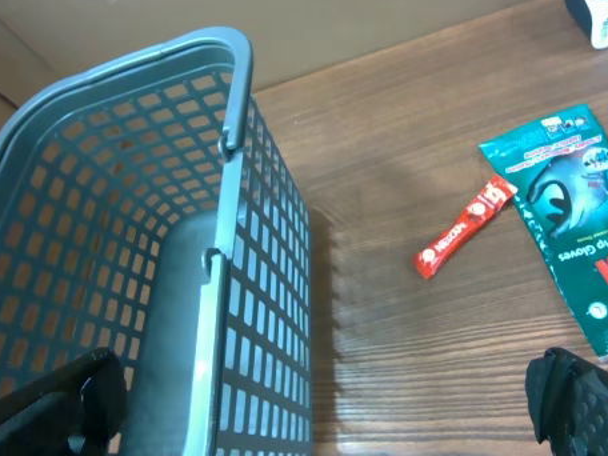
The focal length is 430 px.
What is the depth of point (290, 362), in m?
0.407
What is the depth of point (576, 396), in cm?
8.1
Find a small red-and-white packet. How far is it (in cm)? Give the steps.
Pixel: (484, 207)
Edges: (419, 270), (507, 182)
Size in the image = sqrt((507 - 419)^2 + (270 - 182)^2) = 124 px
Physical size ≈ 15.3 cm
Depth = focal length * physical size / size in the image = 430 * 15.3 / 124 = 53.1 cm
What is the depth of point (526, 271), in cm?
48.0
